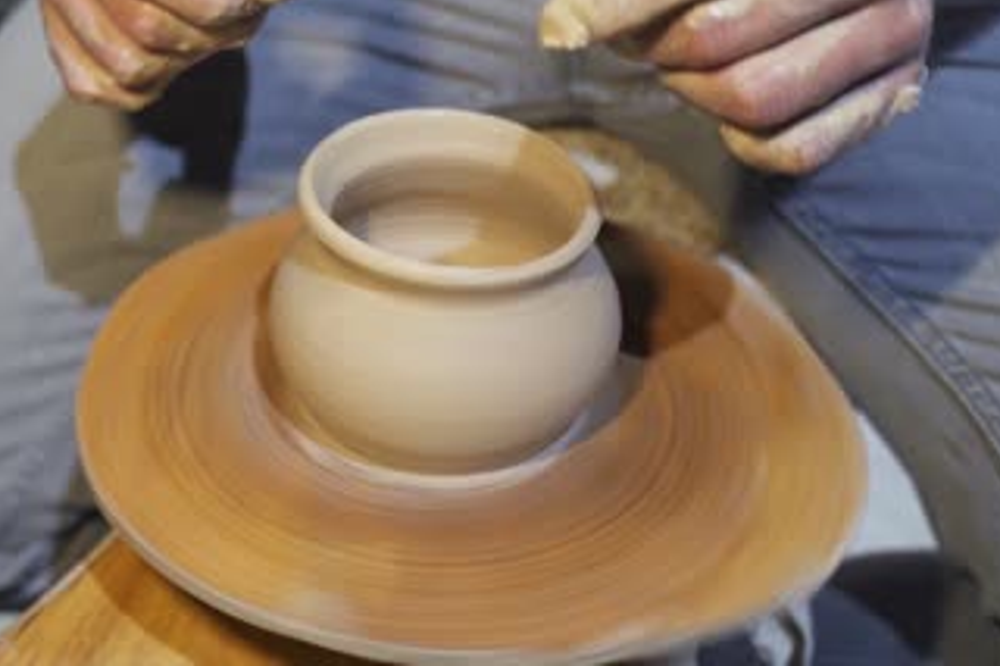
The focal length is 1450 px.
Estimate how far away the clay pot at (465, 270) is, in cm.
76.2
